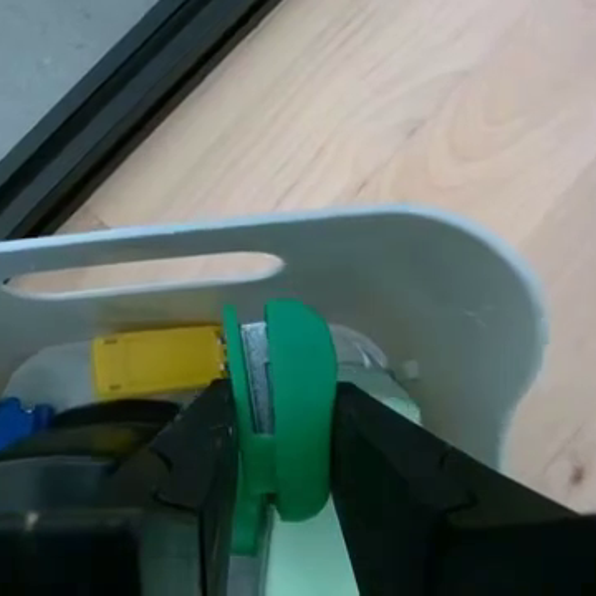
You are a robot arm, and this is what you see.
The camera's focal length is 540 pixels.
Operator: How far do the arm's fingertips sit from the green stapler seen at 277,398?
Robot: approx. 1.7 cm
